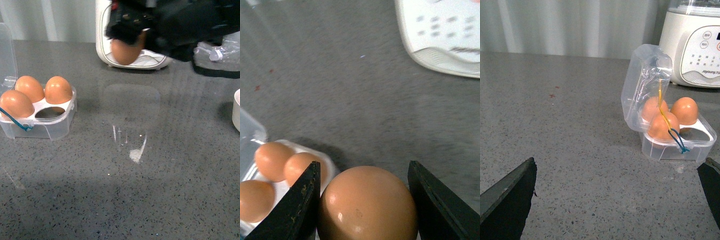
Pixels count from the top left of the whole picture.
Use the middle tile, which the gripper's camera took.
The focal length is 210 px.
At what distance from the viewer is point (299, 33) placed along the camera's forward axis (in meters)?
0.469

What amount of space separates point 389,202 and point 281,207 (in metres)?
0.038

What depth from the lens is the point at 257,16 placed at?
63.7 centimetres

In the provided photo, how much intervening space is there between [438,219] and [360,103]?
0.229 meters

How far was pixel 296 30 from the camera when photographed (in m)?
0.480

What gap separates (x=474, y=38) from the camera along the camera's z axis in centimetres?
21.1

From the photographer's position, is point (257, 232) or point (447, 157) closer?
point (257, 232)

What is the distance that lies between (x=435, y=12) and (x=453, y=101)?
0.096 meters

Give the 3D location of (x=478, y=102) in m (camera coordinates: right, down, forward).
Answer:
(0.124, -0.019, 0.236)

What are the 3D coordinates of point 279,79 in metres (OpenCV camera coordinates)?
(-0.152, -0.077, 0.396)

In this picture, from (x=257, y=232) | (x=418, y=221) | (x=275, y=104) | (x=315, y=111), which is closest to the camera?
(x=257, y=232)

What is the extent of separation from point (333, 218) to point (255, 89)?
0.397 meters

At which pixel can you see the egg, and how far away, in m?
[367, 207], 0.077 m

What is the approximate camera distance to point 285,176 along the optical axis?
0.672ft

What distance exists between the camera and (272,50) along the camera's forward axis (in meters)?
0.472

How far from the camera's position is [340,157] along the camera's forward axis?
0.255 m

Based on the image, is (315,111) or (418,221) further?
(315,111)

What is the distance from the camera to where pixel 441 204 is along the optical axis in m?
0.073
